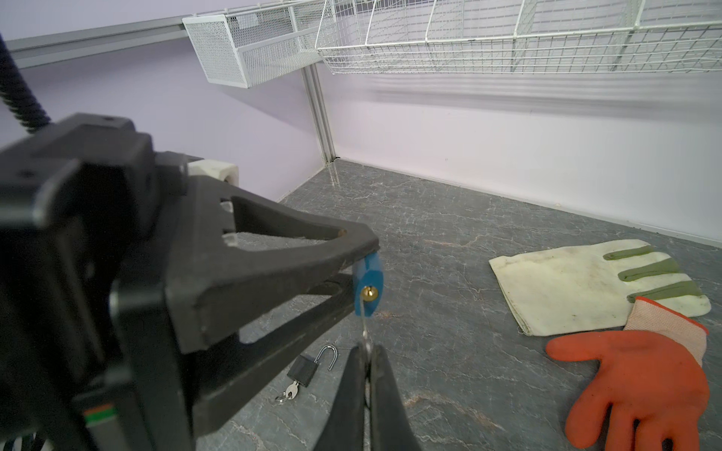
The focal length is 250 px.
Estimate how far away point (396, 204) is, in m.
0.602
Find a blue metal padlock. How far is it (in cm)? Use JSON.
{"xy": [367, 268], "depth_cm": 10.9}
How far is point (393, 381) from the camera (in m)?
0.073
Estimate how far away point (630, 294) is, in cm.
35.3
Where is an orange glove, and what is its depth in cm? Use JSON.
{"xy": [650, 381], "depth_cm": 27.1}
